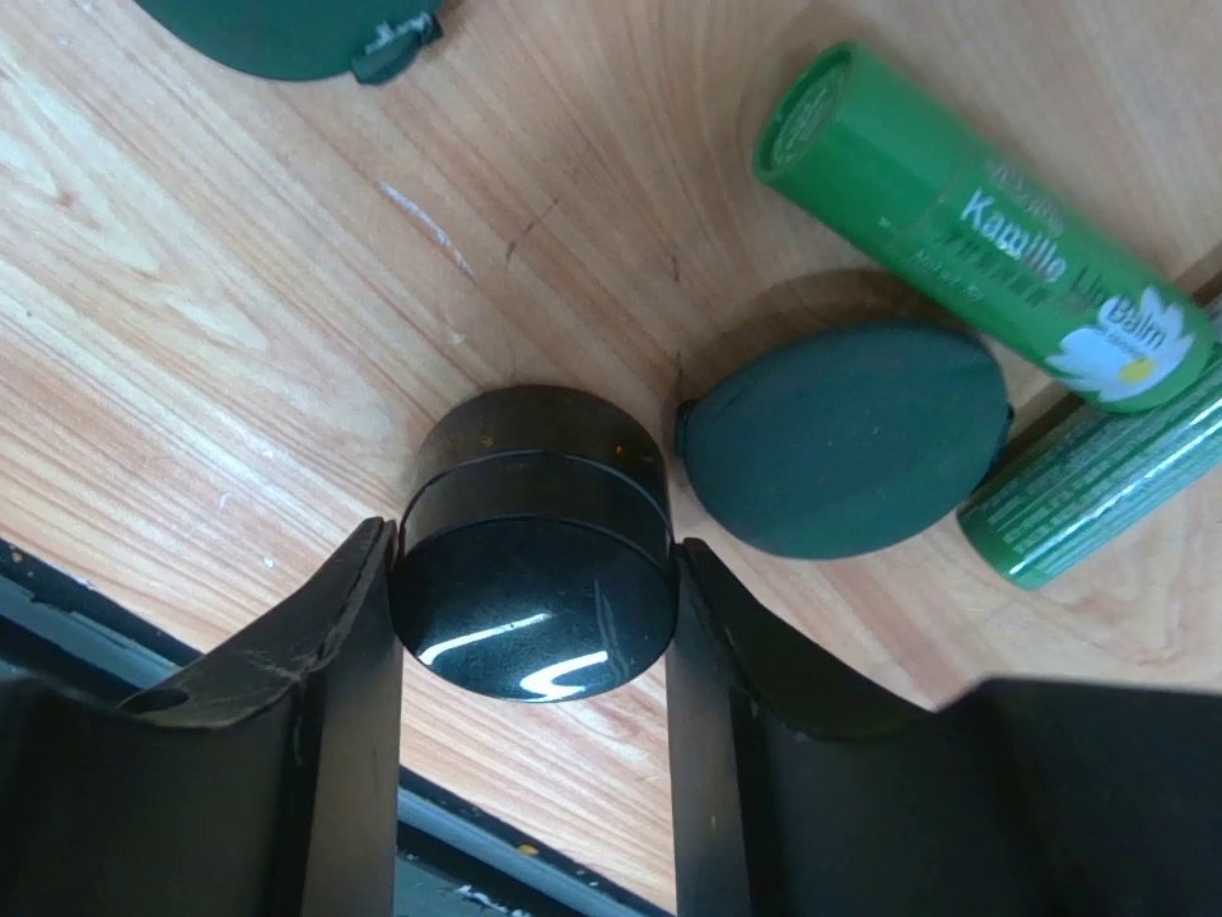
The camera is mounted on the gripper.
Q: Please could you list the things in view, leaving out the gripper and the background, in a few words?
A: Black round container, two dark green rounded objects, green lip balm, shiny green tube
Q: How far does the dark green oval compact at column 845, row 441 lie from the point of view of this shot? Use millimetres.
A: Somewhere near 130 millimetres.
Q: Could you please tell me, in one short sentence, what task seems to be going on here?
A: The gripper seems to be grasping a glossy black round container.
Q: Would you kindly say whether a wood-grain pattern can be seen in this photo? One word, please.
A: Yes
Q: 80 millimetres: is the dark green oval compact at column 845, row 441 wider than that? Reply YES or NO.
A: NO
